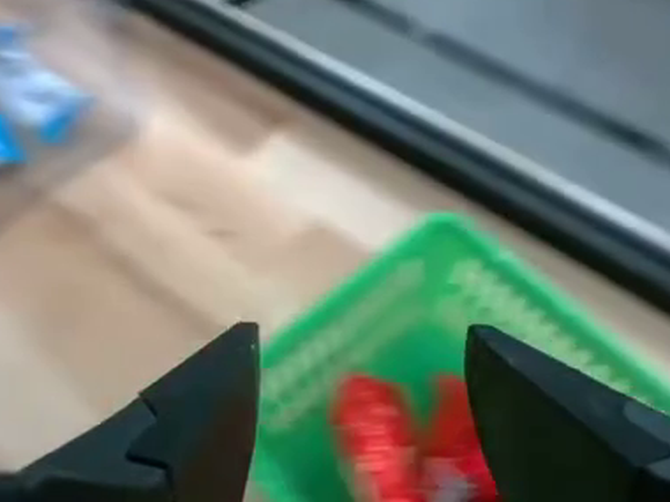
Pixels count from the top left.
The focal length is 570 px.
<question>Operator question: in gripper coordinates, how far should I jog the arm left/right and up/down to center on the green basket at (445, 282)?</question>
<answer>You'd move 36 millimetres to the right and 30 millimetres down.</answer>
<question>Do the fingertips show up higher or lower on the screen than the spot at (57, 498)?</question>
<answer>The fingertips are higher in the picture.</answer>
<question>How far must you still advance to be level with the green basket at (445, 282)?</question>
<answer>108 millimetres forward.</answer>
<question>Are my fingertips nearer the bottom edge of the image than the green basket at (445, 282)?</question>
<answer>Yes.</answer>
